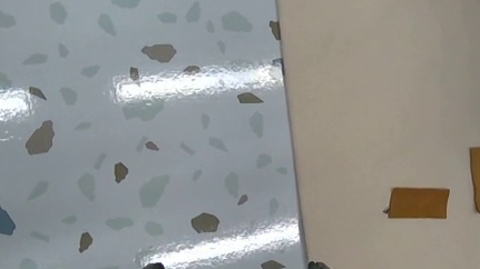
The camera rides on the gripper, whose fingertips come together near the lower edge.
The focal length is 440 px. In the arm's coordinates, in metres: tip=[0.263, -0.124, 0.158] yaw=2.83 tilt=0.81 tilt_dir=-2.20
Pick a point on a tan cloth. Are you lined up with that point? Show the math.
Tan cloth: at (415, 26)
Going straight down, the gripper lands at: (176, 214)
Error right in the image ~ 0.182 m
Error up in the image ~ 0.140 m
Image right, in the arm's axes = (cos(yaw), sin(yaw)) = (cos(2.83), sin(2.83)) = (-0.952, 0.307)
Image up, in the arm's axes = (-sin(yaw), cos(yaw)) = (-0.307, -0.952)
Move = error right * image right + error up * image up = 0.182 * (-0.952, 0.307) + 0.140 * (-0.307, -0.952) = (-0.216, -0.077) m
New position = tip + move = (0.263, -0.124) + (-0.216, -0.077) = (0.047, -0.201) m
Distance to move = sqrt((-0.216)**2 + (-0.077)**2) = 0.229 m
Lined up (within 0.02 m)? 0.229 >= 0.02, so no
